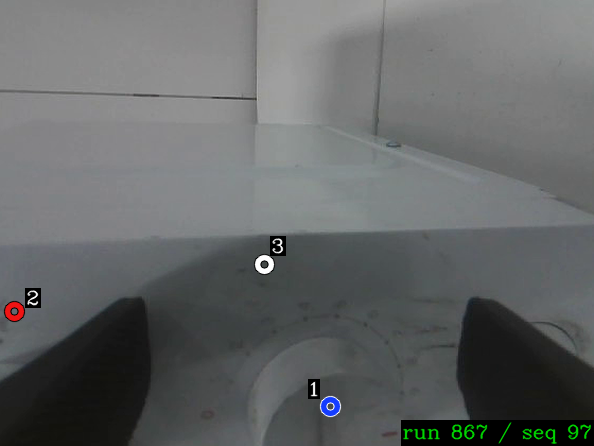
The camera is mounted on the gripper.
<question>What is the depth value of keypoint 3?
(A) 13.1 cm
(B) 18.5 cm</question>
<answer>A</answer>
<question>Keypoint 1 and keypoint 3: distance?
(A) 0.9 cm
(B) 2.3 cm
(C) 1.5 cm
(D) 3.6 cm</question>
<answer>D</answer>
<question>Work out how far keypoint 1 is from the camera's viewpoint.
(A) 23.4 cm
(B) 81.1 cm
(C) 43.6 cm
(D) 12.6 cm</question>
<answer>D</answer>
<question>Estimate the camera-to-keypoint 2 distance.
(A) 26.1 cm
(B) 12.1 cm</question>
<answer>B</answer>
